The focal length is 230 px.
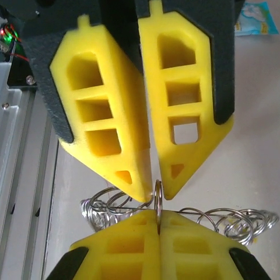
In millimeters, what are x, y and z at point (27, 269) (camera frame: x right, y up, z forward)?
(-120, -138, 252)

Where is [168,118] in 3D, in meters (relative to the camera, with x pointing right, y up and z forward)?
(0.009, 0.007, 0.073)

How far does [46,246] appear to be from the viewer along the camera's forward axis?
26.1 centimetres

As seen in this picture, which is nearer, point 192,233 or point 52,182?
point 192,233

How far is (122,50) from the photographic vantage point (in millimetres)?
84

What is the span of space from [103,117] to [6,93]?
323mm

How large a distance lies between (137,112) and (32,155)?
25.6 cm

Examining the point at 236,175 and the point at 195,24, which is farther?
the point at 236,175

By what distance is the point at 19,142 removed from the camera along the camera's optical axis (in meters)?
0.314

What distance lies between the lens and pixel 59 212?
277 mm

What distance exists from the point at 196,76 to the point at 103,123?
33 millimetres

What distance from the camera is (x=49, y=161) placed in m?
0.304

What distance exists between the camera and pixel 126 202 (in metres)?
0.275

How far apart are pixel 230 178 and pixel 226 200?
0.030 meters

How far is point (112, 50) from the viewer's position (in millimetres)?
72

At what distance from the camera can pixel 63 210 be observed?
0.277m

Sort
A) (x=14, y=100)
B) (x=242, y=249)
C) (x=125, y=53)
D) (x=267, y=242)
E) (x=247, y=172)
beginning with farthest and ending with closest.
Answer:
1. (x=14, y=100)
2. (x=247, y=172)
3. (x=267, y=242)
4. (x=125, y=53)
5. (x=242, y=249)
